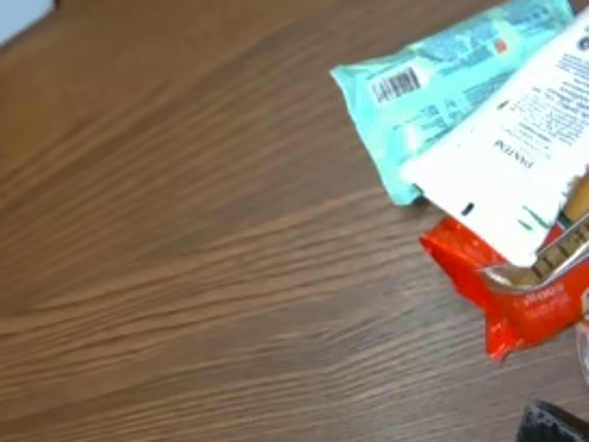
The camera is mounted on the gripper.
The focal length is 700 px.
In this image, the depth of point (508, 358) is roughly 392 mm.
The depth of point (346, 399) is 412 mm.
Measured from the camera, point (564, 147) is 341 mm away.
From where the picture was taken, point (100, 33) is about 497 mm away.
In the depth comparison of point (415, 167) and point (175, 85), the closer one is point (415, 167).
